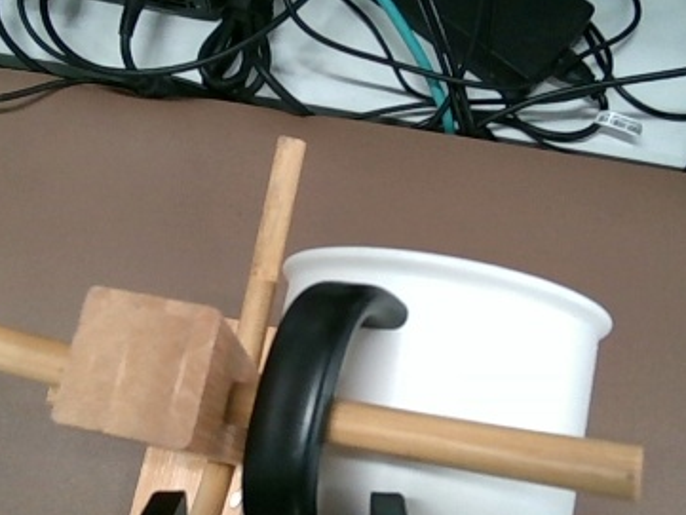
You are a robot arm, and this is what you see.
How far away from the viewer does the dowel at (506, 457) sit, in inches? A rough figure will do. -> 5 in.
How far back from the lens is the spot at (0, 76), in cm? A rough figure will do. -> 52 cm.
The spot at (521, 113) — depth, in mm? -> 542 mm.
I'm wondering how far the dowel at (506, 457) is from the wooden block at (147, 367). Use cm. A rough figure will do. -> 7 cm.
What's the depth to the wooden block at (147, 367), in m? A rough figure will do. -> 0.13 m.
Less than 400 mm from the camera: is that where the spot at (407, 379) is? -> Yes.
